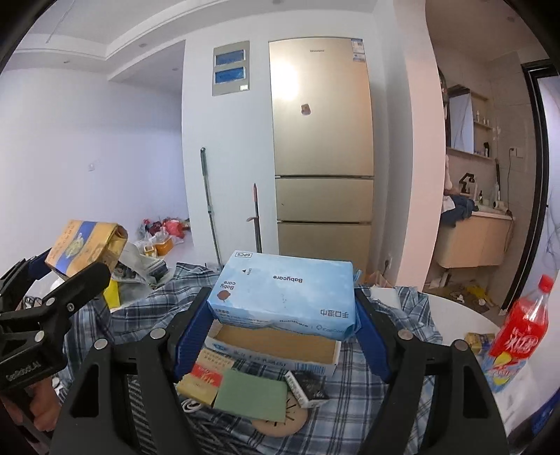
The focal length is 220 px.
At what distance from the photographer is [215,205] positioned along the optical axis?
5.920ft

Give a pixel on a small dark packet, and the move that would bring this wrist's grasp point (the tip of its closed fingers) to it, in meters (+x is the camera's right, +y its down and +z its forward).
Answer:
[306,385], offset (0.038, 0.179, 0.120)

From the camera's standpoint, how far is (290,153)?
106.0 centimetres

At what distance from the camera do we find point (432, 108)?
856 millimetres

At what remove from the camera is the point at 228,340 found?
1.226 feet

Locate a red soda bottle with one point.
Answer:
(518, 333)

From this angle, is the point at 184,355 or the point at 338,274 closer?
the point at 184,355

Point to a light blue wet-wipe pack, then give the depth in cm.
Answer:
[284,298], 9.9 cm

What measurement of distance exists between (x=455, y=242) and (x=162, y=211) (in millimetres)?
3697

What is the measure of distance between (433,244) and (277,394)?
1.343 meters

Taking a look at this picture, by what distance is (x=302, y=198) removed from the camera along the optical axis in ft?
3.706

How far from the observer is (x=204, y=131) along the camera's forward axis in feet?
5.240

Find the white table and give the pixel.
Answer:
(466,312)

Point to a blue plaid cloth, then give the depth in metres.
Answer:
(354, 389), 0.260 metres

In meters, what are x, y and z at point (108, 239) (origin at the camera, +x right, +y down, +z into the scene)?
(-0.115, 0.004, 0.111)

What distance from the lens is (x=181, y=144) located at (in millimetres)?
3274

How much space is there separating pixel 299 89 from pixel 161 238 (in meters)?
2.469

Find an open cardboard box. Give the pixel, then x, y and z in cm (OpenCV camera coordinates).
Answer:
[277,347], at (-0.4, 21.1, 36.1)

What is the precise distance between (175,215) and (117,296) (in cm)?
330.9

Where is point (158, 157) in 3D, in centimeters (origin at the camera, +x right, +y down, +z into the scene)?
(-190.3, -120.2, 284.6)

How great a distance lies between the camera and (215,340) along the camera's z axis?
13.00 inches

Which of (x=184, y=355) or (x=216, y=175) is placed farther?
(x=216, y=175)

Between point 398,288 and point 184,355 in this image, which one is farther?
point 398,288
